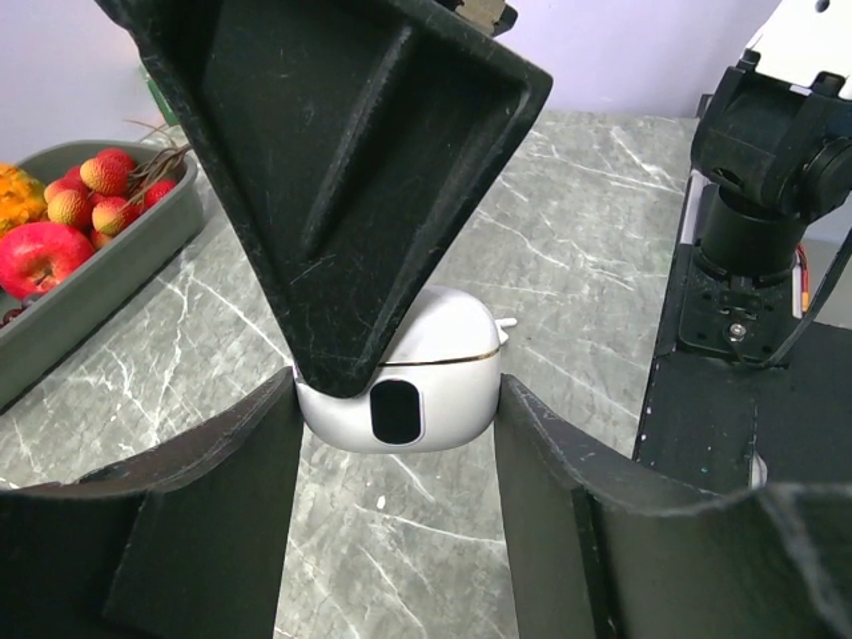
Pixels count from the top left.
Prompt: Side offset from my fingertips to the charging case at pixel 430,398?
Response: Right: 8 millimeters

